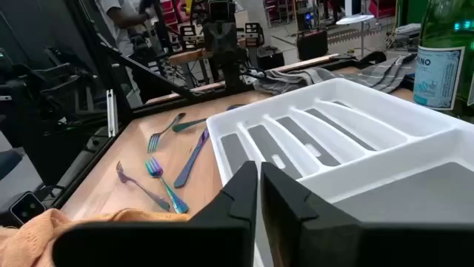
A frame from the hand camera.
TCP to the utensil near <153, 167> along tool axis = 31.1 centimetres.
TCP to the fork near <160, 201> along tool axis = 21.5 centimetres.
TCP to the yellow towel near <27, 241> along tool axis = 11.9 centimetres.
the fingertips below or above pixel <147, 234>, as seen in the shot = Above.
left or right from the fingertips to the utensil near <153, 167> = Left.
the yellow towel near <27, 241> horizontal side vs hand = Left.
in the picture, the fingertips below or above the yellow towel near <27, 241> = Above.
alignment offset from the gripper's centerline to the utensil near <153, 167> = 17.3 centimetres to the left, 16.8 centimetres down.
